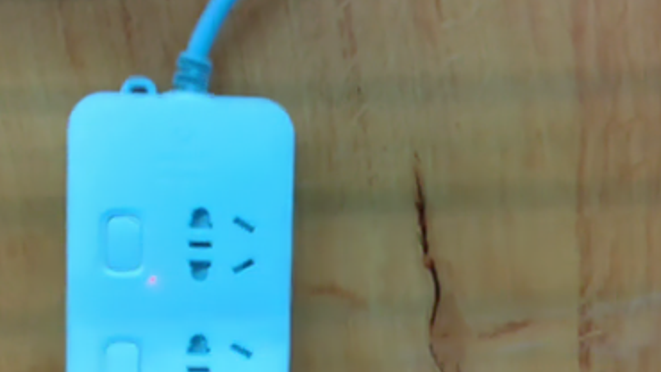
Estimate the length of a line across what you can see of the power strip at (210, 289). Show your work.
True size ≈ 7.3 cm
Opposite edges: (66, 286), (289, 291)
Apparent size = sqrt((289 - 66)^2 + (291 - 286)^2) = 223 px
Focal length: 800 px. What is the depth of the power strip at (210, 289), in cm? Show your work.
Distance from the camera = focal length * true size / apparent size = 800 * 7.3 / 223 = 26.2 cm
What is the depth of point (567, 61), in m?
0.295
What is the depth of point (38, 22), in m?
0.285
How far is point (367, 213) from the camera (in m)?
0.296
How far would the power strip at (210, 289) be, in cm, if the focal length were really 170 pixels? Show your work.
Distance from the camera = focal length * true size / apparent size = 170 * 7.3 / 223 = 5.6 cm
